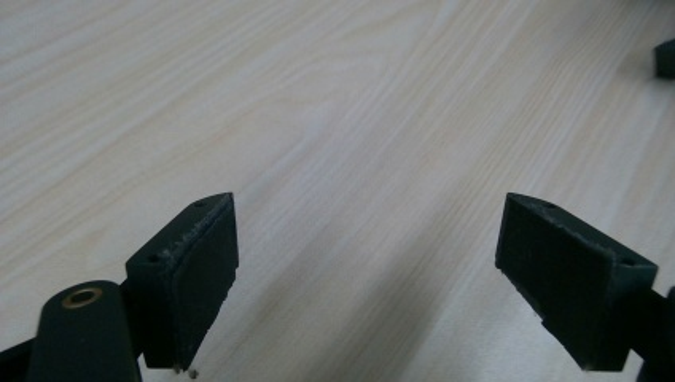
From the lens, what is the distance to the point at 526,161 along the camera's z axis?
15.5cm

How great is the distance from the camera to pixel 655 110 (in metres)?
0.173

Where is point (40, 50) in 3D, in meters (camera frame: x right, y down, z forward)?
(-0.151, -0.072, 0.174)

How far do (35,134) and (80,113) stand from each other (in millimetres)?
19

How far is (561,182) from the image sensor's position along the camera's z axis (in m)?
0.151

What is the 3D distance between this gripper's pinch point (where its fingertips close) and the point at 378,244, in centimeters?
2.5

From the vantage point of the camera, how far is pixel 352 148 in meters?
0.154

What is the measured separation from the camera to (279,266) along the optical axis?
0.129 m

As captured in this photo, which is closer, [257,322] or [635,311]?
[635,311]

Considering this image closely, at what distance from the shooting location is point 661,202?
148 millimetres

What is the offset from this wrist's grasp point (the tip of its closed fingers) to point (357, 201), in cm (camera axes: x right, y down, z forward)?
(-0.1, -0.3, 2.9)

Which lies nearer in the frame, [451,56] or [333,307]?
[333,307]

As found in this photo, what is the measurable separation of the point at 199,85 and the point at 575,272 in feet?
0.544

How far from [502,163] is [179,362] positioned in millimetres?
144

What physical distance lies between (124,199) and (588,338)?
0.155 metres

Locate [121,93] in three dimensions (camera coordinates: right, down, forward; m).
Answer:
(-0.103, -0.047, 0.163)

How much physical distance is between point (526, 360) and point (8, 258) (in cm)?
18.9

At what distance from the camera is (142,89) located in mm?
165

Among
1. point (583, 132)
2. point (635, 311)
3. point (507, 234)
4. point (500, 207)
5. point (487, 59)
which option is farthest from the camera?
point (487, 59)

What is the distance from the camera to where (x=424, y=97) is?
0.557 feet

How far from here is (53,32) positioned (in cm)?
18.0

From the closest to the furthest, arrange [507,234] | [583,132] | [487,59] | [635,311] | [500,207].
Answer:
1. [635,311]
2. [507,234]
3. [500,207]
4. [583,132]
5. [487,59]

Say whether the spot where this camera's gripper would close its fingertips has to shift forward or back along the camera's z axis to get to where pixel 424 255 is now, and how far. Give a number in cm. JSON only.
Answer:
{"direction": "forward", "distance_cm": 2.0}

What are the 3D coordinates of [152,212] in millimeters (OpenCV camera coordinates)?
(-74, 8, 136)

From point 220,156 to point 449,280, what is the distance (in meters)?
0.106

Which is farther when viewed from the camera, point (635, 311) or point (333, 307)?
point (333, 307)

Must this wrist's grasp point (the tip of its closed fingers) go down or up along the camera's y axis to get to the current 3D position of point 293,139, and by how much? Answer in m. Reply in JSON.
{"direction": "up", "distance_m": 0.031}
